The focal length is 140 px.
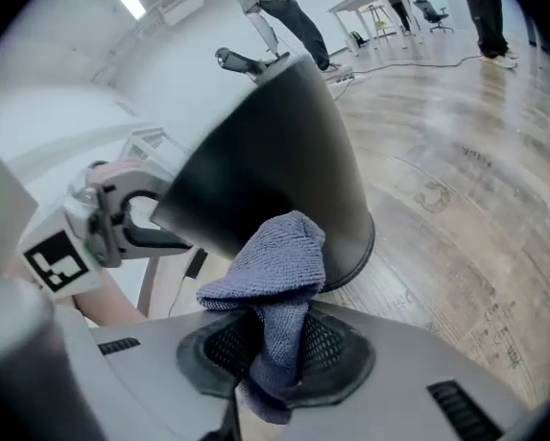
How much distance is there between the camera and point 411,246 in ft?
0.576

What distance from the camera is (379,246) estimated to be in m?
0.210

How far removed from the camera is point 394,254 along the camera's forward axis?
0.619 ft

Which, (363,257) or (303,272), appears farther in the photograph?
(363,257)

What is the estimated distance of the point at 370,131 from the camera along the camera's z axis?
353 mm

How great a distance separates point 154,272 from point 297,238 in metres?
1.421

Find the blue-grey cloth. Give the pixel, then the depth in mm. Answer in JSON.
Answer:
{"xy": [274, 273], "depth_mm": 69}

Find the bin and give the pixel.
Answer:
(270, 157)

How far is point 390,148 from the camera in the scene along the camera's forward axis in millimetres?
284

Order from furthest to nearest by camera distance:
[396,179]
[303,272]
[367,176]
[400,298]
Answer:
[367,176], [396,179], [400,298], [303,272]

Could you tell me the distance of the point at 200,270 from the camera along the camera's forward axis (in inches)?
20.41

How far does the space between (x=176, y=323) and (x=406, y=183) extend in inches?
14.81

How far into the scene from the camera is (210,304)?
0.250 feet

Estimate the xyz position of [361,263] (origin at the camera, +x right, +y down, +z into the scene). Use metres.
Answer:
(0.141, 0.069, 0.208)

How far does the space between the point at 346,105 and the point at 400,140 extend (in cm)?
40.0

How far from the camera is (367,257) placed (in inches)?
8.28

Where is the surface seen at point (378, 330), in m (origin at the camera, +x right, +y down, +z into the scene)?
(0.048, 0.051, 0.048)

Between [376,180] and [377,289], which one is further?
[376,180]

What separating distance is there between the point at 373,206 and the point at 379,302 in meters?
0.175
